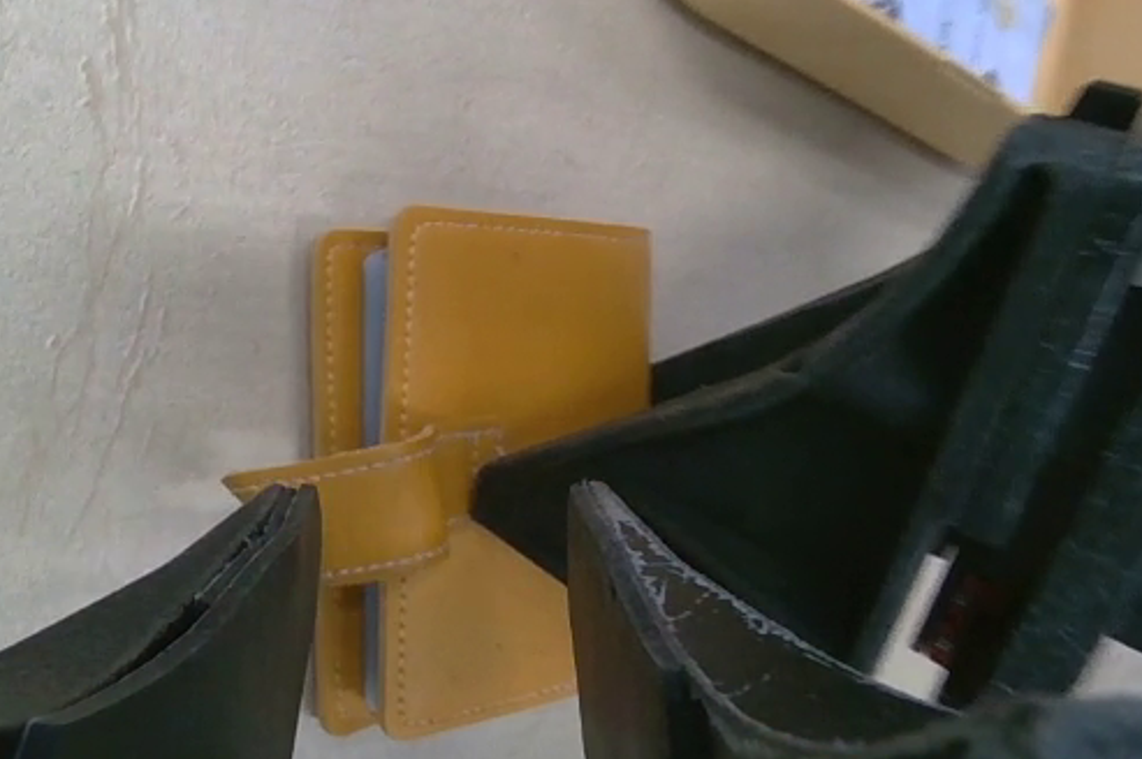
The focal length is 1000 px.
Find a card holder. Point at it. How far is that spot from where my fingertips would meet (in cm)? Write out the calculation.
Where the fingertips would meet: at (439, 506), depth ≈ 14.8 cm
Card holder: at (515, 315), depth ≈ 20.2 cm
Ahead = object depth − fingertip depth = 20.2 − 14.8 = 5.4 cm
Right of the fingertips ≈ 1.2 cm
Down from the fingertips ≈ -3.0 cm
Straight-line distance = √(ahead² + right² + down²) = √(5.4² + 1.2² + (-3.0)²) = 6.3 cm
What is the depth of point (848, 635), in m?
0.14
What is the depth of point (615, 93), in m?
0.24
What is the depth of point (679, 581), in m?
0.10
